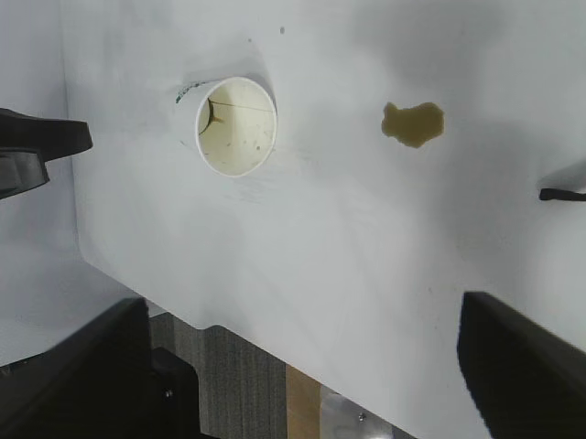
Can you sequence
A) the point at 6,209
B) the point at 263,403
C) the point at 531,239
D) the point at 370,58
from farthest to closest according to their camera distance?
the point at 263,403 → the point at 6,209 → the point at 370,58 → the point at 531,239

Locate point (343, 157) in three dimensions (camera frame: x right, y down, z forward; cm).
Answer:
(3.9, -4.2, 38.7)

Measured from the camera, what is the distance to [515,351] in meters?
0.09

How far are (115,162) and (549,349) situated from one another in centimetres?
65.3

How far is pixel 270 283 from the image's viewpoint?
0.46m

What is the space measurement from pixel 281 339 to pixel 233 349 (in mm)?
1471

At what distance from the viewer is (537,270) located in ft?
0.96

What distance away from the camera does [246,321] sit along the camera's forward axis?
49.4 centimetres

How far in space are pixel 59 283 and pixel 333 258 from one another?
615mm

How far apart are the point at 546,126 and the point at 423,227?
0.341ft

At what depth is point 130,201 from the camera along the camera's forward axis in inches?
25.33

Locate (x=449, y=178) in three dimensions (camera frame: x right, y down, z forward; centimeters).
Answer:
(10.6, -2.1, 32.6)

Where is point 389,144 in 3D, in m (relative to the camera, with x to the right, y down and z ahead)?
(0.071, -0.049, 0.355)

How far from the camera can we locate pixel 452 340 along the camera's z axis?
1.103 ft

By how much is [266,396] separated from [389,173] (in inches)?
61.67

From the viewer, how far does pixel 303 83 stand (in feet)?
1.34

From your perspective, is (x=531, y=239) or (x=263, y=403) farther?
(x=263, y=403)

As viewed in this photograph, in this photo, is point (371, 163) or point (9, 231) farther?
point (9, 231)

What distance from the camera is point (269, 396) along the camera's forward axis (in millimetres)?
1729

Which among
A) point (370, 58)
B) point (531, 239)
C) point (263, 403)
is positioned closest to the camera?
point (531, 239)

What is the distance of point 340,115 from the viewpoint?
1.262 ft

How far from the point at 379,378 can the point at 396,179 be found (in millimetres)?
163

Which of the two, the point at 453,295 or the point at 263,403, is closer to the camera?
the point at 453,295
